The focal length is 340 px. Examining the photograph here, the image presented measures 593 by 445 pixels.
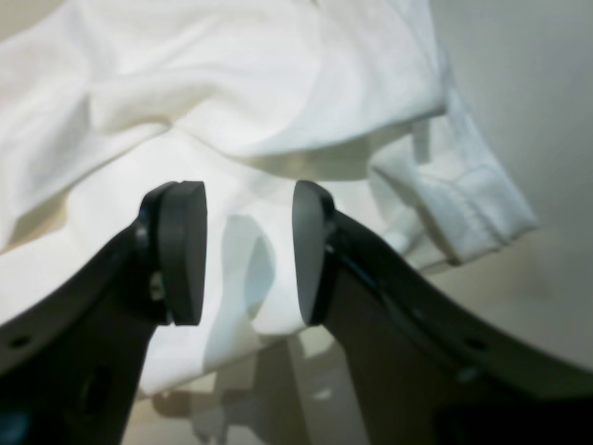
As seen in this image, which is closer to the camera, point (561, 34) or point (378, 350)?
point (378, 350)

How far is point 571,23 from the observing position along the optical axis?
161 mm

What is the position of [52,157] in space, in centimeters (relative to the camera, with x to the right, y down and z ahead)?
(-13.2, -3.5, 17.1)

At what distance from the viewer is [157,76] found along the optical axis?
16.7 centimetres

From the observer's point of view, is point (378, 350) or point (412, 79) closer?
point (378, 350)

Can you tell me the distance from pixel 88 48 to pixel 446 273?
0.708 ft

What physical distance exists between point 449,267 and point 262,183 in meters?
0.092

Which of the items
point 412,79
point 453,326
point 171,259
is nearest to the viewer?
point 453,326

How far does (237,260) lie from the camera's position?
0.161 meters

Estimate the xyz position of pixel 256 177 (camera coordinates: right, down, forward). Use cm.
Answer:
(-2.0, -2.2, 16.4)

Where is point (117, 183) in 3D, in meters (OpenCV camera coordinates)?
(-0.093, -0.020, 0.168)

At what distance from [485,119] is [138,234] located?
0.508 ft

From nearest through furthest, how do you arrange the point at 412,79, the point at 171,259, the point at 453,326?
the point at 453,326 < the point at 171,259 < the point at 412,79

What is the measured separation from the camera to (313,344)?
15.5 centimetres

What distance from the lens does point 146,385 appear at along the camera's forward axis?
15.8cm

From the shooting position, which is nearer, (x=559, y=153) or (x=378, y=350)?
(x=378, y=350)

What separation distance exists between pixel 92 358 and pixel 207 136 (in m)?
0.123

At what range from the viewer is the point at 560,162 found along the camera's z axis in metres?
0.156

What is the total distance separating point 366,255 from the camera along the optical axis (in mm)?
79

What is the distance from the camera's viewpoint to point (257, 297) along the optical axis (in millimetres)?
159

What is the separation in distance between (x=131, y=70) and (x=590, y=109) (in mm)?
218

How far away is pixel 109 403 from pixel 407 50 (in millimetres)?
152

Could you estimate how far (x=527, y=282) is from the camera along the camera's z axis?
15.3 cm
